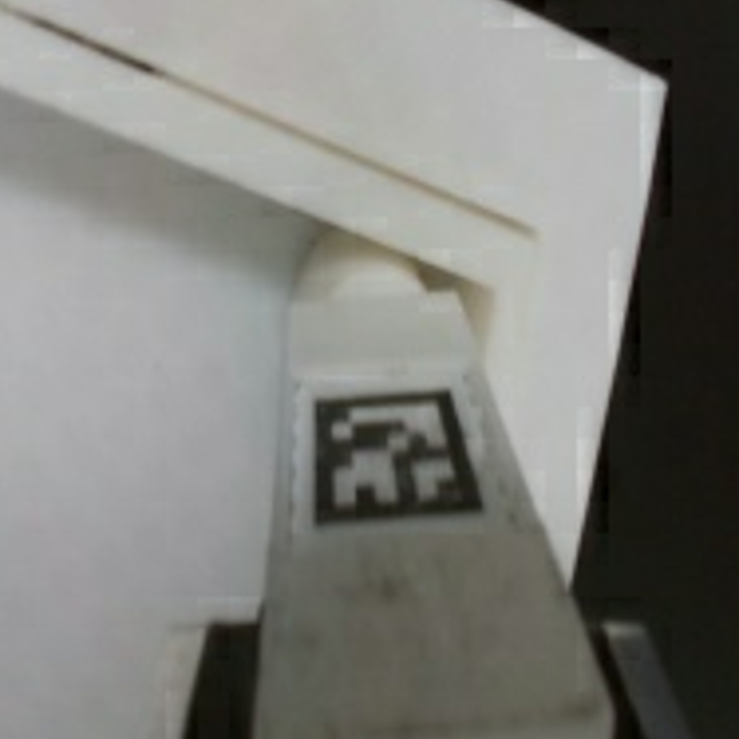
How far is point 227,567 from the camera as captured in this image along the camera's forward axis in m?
0.147

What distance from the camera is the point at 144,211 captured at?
130 mm

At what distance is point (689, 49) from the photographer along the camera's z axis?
0.143m

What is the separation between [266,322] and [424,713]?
0.087 metres

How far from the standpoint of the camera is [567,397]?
4.84 inches

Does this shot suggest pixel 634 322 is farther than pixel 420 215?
Yes

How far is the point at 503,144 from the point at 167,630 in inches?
3.88

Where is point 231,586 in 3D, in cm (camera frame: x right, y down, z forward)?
(-3.3, 2.9, 14.8)

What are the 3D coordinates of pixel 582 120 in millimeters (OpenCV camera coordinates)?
(39, -25, 113)

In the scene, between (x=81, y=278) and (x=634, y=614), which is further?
(x=634, y=614)

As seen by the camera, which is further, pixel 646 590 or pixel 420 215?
pixel 646 590

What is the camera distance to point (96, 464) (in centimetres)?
13.8

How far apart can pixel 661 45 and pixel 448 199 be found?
64 millimetres

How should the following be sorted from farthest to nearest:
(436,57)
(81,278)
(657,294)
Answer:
(657,294) > (81,278) > (436,57)

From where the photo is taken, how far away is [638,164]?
11.7 cm

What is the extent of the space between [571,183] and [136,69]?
7.7 cm

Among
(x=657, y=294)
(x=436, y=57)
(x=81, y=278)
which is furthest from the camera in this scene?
(x=657, y=294)

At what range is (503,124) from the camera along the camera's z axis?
0.111m

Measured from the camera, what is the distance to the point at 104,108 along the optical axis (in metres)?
0.101

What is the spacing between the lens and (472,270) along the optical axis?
0.379 feet

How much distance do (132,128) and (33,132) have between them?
36mm

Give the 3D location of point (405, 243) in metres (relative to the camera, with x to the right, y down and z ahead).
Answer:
(0.006, -0.013, 0.112)
